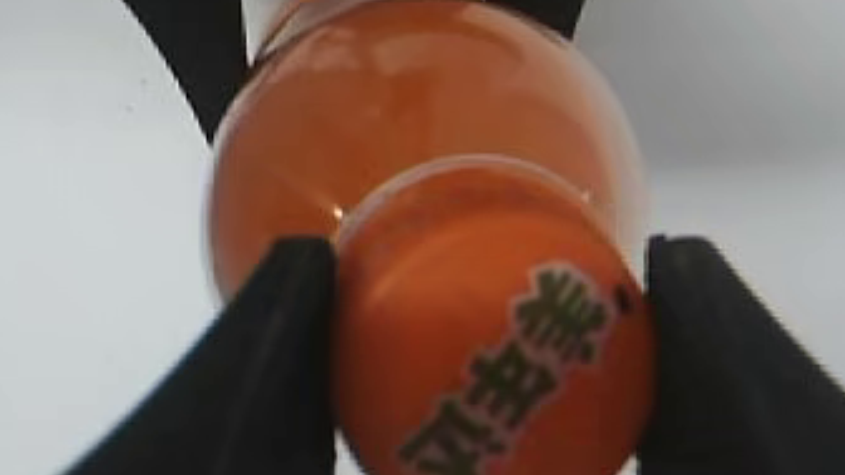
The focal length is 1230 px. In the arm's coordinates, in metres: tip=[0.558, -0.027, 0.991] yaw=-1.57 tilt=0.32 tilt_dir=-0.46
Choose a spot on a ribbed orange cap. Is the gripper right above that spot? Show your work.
Ribbed orange cap: pixel (491, 330)
Spot straight below the gripper: (493, 338)
Offset right in the image ~ -0.004 m
Offset up in the image ~ 0.008 m
Image right, in the arm's axes = (cos(yaw), sin(yaw)) = (cos(-1.57), sin(-1.57)) = (0.001, -1.000)
Image up, in the arm's axes = (-sin(yaw), cos(yaw)) = (1.000, 0.001)
Move = offset right * image right + offset up * image up = -0.004 * (0.001, -1.000) + 0.008 * (1.000, 0.001) = (0.008, 0.004) m
Target = tip + move = (0.558, -0.027) + (0.008, 0.004) = (0.566, -0.023) m
Length of the move = sqrt(0.008**2 + 0.004**2) = 0.009 m
Lined up (within 0.02 m)? 0.009 < 0.02, so yes
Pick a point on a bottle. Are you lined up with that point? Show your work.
Bottle: pixel (413, 124)
Spot straight below the gripper: (493, 338)
Offset right in the image ~ -0.006 m
Offset up in the image ~ 0.018 m
Image right, in the arm's axes = (cos(yaw), sin(yaw)) = (cos(-1.57), sin(-1.57)) = (0.001, -1.000)
Image up, in the arm's axes = (-sin(yaw), cos(yaw)) = (1.000, 0.001)
Move = offset right * image right + offset up * image up = -0.006 * (0.001, -1.000) + 0.018 * (1.000, 0.001) = (0.018, 0.006) m
Target = tip + move = (0.558, -0.027) + (0.018, 0.006) = (0.576, -0.021) m
Length of the move = sqrt(0.018**2 + 0.006**2) = 0.019 m
Lined up (within 0.02 m)? 0.019 < 0.02, so yes
